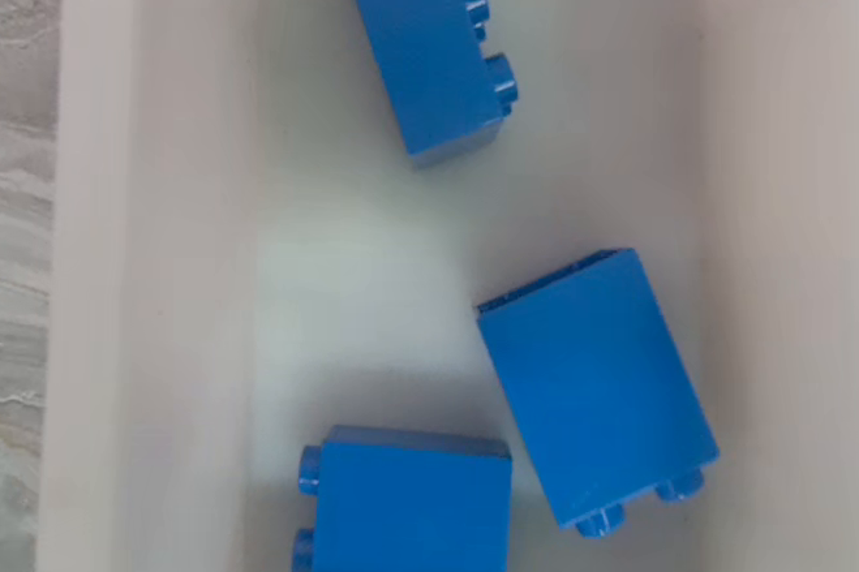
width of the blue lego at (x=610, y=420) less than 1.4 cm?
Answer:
no
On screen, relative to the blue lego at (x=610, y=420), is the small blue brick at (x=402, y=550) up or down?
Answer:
down
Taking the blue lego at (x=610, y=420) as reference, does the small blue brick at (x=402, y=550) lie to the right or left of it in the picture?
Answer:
left
